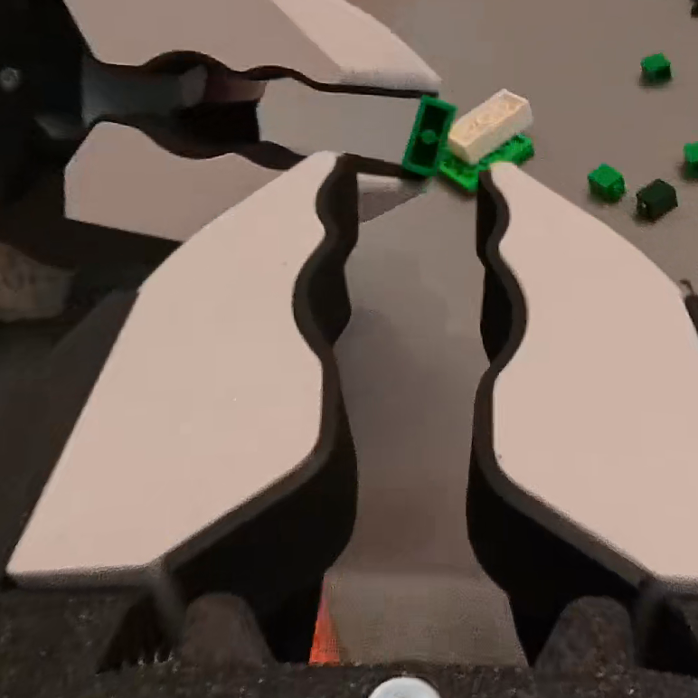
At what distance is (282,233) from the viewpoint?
0.341ft

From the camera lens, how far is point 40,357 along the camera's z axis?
318 mm

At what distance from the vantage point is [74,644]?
6.4 centimetres

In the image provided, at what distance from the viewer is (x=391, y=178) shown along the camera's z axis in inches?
6.10

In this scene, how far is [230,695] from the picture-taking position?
57 mm

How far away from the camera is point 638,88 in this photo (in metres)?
0.27

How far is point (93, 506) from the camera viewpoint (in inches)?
2.90

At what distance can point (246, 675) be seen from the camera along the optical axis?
0.06 metres

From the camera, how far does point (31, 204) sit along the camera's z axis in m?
0.19
